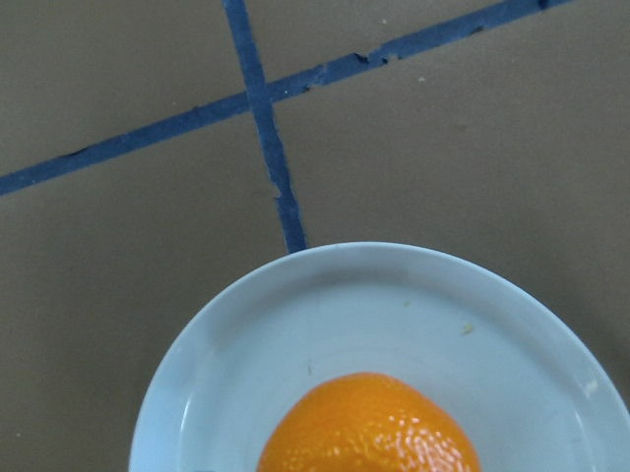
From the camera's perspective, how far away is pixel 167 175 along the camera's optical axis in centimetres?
21.4

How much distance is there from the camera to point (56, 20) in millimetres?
235

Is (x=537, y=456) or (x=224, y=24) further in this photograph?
(x=224, y=24)

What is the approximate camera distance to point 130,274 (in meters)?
0.21

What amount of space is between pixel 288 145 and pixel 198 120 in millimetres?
46

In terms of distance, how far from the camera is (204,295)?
0.20 metres

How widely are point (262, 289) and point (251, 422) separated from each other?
0.189ft

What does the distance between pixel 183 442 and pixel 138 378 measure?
36 mm

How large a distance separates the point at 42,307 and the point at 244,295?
0.359 ft

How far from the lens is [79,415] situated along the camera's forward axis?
211 mm

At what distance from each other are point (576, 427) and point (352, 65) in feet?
0.56

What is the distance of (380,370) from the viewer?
184mm

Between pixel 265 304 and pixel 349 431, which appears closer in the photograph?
pixel 349 431

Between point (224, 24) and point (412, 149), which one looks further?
point (224, 24)

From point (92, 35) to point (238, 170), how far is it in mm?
108

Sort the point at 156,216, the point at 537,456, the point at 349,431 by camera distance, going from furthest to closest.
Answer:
the point at 156,216 → the point at 537,456 → the point at 349,431

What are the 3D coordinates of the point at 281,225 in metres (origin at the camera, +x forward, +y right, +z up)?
(0.202, -0.016, 0.004)

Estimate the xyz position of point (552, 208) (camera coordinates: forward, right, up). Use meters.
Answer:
(0.181, 0.094, 0.010)

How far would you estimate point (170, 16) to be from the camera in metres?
0.22

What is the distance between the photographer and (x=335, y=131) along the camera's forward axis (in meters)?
0.20

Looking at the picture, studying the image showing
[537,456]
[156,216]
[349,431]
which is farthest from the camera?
[156,216]

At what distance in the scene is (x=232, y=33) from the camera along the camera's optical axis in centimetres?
21.5

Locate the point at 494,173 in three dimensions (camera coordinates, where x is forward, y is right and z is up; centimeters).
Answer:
(18.7, 7.3, 2.5)
